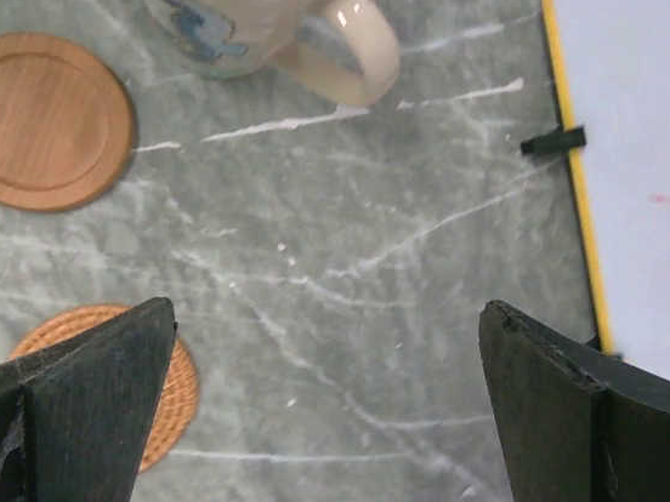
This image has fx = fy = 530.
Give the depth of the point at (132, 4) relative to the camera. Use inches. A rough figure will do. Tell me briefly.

The estimated depth of the point at (132, 4) from the camera is 11 in.

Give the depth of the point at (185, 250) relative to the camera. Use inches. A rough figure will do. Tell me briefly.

The estimated depth of the point at (185, 250) from the camera is 12 in.

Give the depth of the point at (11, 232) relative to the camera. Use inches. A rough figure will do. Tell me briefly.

The estimated depth of the point at (11, 232) from the camera is 11 in.

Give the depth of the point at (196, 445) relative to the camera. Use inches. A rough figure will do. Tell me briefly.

The estimated depth of the point at (196, 445) from the camera is 12 in.

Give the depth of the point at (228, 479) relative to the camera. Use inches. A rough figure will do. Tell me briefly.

The estimated depth of the point at (228, 479) from the camera is 12 in.

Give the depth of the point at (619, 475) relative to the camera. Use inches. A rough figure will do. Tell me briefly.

The estimated depth of the point at (619, 475) from the camera is 3 in.

